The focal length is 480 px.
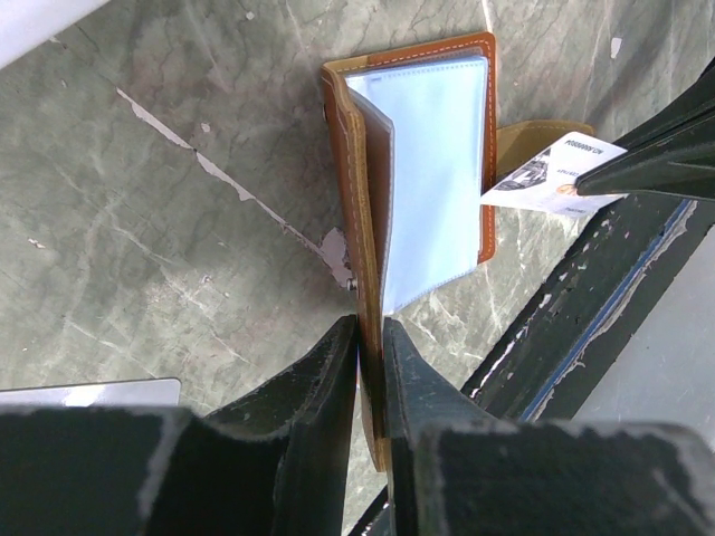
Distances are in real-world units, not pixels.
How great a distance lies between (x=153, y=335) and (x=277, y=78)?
0.319ft

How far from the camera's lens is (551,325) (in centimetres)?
29.2

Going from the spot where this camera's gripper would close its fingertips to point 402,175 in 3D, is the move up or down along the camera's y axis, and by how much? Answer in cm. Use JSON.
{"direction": "up", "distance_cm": 5.2}

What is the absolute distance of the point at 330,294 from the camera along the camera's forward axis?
7.97 inches

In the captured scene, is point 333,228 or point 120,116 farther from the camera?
point 333,228

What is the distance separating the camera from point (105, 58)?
5.35 inches

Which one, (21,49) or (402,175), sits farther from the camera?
(402,175)

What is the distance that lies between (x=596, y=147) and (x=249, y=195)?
13.8cm

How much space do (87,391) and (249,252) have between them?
7.1 cm

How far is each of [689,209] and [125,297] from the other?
34.9 cm

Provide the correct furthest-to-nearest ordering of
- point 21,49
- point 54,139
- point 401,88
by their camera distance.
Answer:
point 401,88 > point 54,139 > point 21,49

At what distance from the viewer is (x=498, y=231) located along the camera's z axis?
0.785 ft

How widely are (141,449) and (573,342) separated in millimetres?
321

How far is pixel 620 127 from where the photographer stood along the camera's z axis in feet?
0.84

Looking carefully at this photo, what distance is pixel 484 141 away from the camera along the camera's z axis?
0.21 metres

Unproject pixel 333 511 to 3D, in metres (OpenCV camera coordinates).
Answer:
(-0.005, 0.050, 0.099)

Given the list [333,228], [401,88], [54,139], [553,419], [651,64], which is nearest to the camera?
[54,139]

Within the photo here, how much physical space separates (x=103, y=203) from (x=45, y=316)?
39mm

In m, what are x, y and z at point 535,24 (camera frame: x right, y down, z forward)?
(0.077, -0.105, 0.202)

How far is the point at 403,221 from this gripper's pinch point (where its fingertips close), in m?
0.05

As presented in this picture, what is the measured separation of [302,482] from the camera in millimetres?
63

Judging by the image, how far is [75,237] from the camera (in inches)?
5.85

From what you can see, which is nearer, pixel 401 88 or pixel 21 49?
pixel 21 49

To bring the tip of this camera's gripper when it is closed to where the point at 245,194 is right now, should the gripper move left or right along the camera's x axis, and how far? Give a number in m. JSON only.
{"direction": "left", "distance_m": 0.042}

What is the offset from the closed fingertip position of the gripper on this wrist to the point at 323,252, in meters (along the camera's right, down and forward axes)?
(-0.017, -0.024, 0.044)

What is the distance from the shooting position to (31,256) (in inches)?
5.71

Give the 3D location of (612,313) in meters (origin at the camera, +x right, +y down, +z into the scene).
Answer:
(0.176, 0.031, 0.319)
